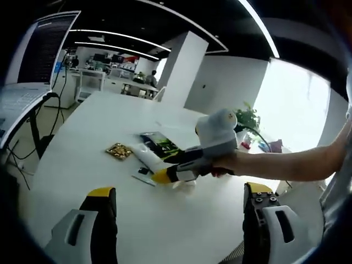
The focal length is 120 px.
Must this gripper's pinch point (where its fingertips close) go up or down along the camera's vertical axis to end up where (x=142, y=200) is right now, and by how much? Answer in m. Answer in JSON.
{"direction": "down", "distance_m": 0.085}

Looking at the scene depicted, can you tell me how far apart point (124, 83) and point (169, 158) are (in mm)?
2256

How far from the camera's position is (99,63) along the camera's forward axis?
144.04 inches

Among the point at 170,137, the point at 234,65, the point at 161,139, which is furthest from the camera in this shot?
the point at 234,65

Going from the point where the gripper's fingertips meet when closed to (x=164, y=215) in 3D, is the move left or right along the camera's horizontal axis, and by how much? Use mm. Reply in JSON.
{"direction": "left", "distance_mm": 24}

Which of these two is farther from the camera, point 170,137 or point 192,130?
point 192,130

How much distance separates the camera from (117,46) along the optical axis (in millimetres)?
4041

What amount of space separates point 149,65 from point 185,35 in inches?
137.90

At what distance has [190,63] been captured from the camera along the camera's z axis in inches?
106.35

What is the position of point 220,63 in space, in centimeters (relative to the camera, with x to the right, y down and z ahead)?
(131.7, -214.0, 303.8)

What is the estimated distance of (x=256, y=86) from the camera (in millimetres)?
2174

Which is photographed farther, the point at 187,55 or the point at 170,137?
the point at 187,55

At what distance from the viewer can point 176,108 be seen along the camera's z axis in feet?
3.890

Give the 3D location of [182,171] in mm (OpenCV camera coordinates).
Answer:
(7, 69, 193)

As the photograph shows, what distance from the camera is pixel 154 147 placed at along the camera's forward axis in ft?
1.243

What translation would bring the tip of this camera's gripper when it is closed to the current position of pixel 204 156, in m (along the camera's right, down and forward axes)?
(0.049, -0.006, 0.077)

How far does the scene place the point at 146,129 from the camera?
48.5 cm

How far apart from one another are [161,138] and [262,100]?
2.685 m

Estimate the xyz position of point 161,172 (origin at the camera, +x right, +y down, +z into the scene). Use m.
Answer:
(-0.033, 0.081, 0.218)

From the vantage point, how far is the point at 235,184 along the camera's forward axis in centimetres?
33.3

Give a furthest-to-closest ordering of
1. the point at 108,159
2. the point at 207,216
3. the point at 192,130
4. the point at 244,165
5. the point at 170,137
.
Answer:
the point at 192,130 → the point at 170,137 → the point at 108,159 → the point at 207,216 → the point at 244,165

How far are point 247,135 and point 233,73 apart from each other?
123.01 inches

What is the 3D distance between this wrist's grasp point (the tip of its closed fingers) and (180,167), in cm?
8.1

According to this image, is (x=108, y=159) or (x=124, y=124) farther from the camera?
(x=124, y=124)

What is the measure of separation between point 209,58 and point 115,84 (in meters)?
3.218

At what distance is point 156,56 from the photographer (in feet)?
16.844

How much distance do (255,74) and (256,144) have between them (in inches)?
84.72
